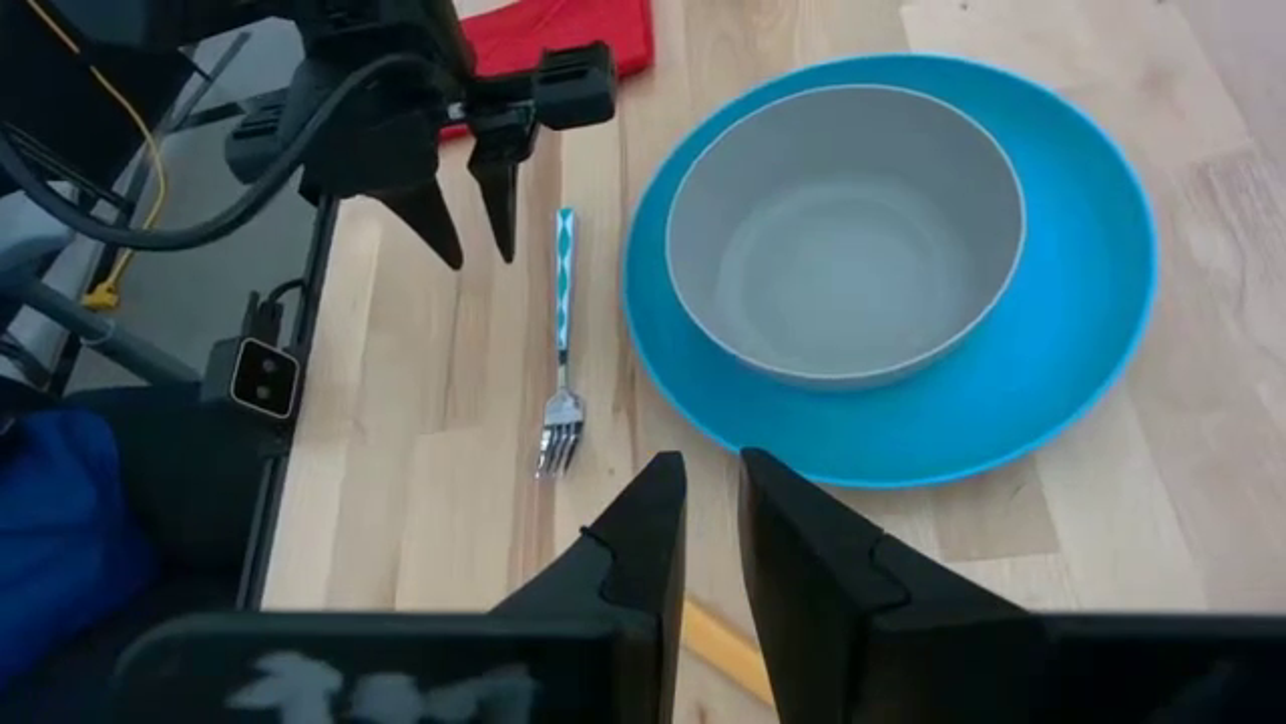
Query: Which of the thin silver fork and the plate is at the greater distance from the camera?
Result: the thin silver fork
Query: teleop here, will the plate fit between the pads at 20 centimeters open? Return a boolean.
Result: false
Query: Checking: how far is the bowl at [846, 224] from my camera right now? No need to be exact.
Result: 36 centimeters
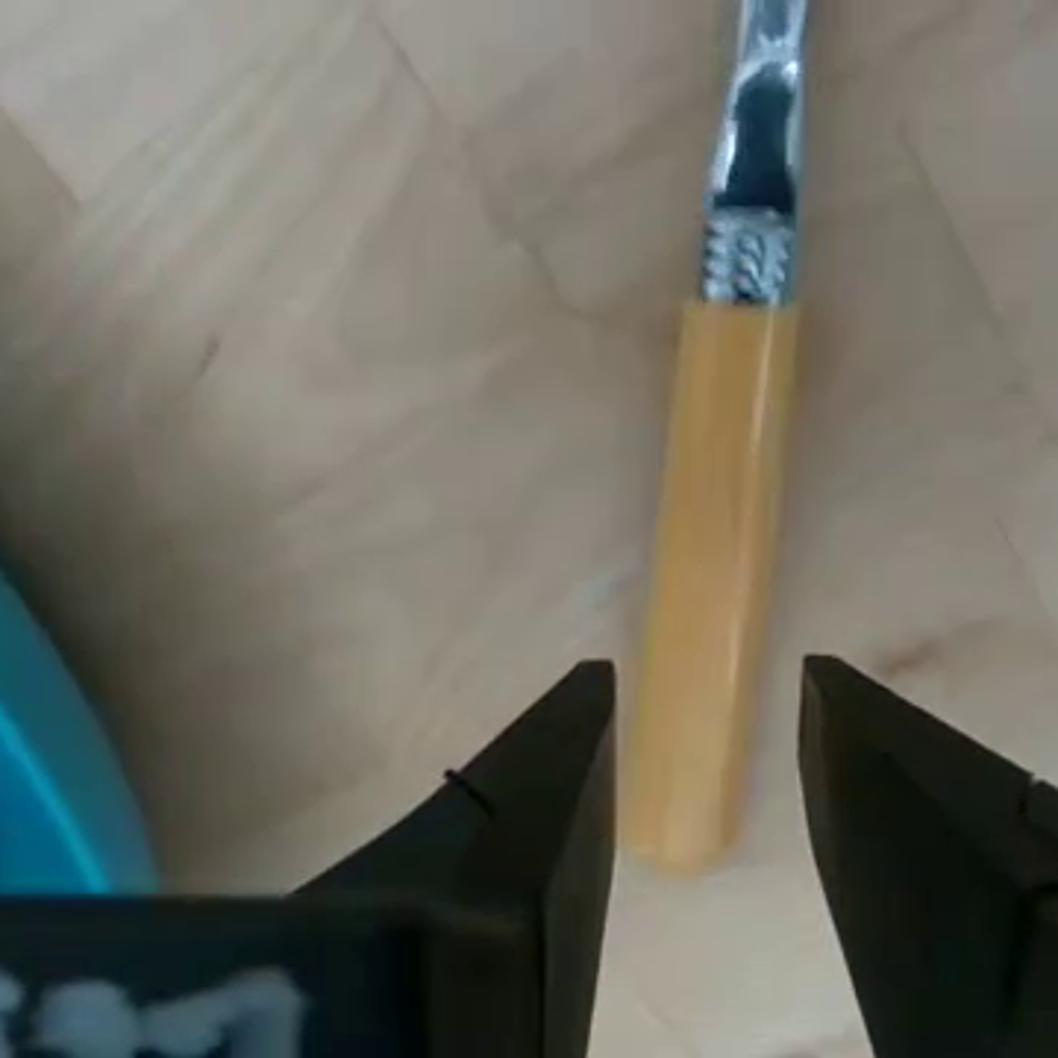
Query: Checking: how far is the orange handle from my camera right now? No need to be exact.
Result: 13 centimeters
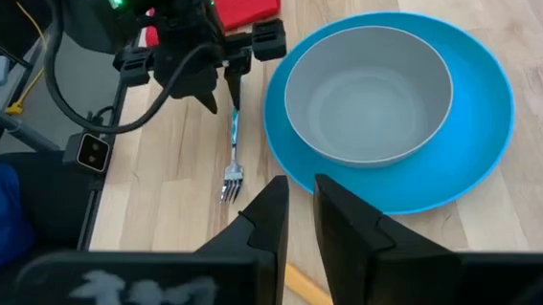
Query: Checking: how far is the bowl from my camera right now? No need to be exact.
Result: 36 centimeters
